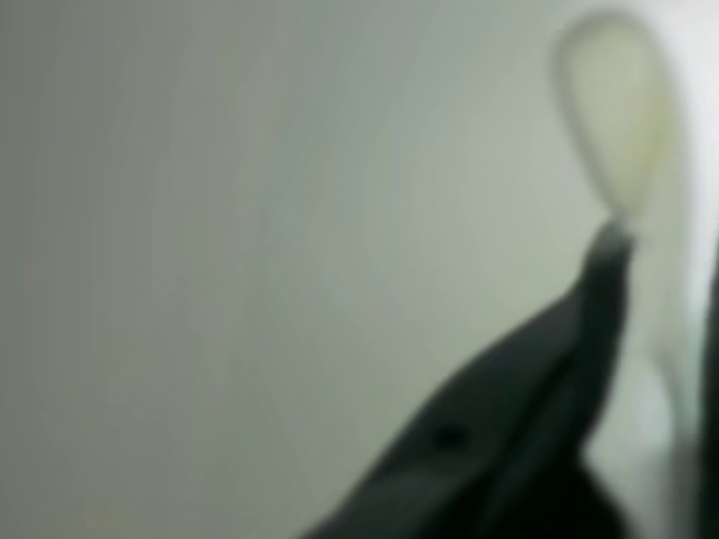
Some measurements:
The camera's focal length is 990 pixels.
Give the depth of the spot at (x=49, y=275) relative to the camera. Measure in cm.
13.8 cm

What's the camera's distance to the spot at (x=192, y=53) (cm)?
14.4 cm

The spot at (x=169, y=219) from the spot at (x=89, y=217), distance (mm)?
9 mm

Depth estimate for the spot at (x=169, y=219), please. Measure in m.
0.142 m

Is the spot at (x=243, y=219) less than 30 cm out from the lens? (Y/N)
Y

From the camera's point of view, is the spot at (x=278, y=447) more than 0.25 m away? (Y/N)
N

